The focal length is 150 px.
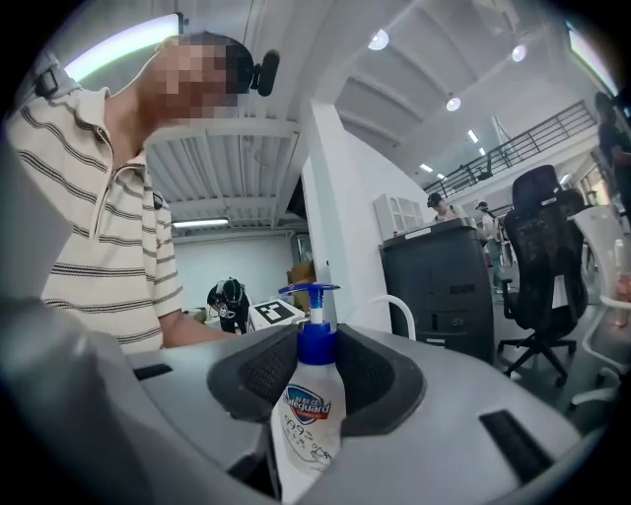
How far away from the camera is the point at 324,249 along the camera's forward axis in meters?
1.72

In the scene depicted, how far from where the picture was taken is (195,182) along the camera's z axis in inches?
73.28

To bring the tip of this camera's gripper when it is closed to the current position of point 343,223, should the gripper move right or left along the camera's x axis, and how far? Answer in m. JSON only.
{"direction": "right", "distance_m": 0.145}

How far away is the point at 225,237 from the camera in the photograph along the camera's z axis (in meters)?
3.36

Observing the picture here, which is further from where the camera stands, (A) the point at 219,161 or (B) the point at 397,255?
(A) the point at 219,161

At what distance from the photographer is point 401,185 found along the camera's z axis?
97.48 inches

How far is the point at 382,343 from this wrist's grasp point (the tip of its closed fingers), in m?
0.06

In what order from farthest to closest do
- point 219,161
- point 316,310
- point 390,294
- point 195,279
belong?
point 195,279 → point 219,161 → point 390,294 → point 316,310

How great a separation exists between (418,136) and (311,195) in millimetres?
5448

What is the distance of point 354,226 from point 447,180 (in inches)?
231.89

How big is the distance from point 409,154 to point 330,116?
524.6 cm

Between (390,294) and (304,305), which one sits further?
(304,305)

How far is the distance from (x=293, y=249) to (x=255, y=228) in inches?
62.36

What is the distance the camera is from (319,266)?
169.7 centimetres

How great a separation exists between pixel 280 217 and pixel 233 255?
1.54m

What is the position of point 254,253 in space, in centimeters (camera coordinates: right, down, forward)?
(-158.7, 5.7, 363.8)

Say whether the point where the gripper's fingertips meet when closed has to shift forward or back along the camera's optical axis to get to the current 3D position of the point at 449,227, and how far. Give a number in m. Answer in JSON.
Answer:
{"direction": "forward", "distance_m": 0.415}

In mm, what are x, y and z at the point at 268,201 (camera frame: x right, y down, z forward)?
(-985, -1020, 2870)

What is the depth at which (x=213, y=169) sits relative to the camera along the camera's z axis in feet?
5.39

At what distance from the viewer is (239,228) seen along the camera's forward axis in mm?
3608

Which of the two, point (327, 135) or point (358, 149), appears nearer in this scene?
point (327, 135)

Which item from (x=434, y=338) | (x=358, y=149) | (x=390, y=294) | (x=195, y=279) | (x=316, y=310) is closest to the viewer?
(x=316, y=310)

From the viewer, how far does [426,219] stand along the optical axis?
2513mm

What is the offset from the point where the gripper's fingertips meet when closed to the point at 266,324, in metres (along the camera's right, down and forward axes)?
(-0.066, 0.053, 0.090)

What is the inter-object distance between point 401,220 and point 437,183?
4353 mm

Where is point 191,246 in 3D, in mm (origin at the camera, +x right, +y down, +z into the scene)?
(-3143, -142, 3092)

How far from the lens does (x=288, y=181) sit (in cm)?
214.4
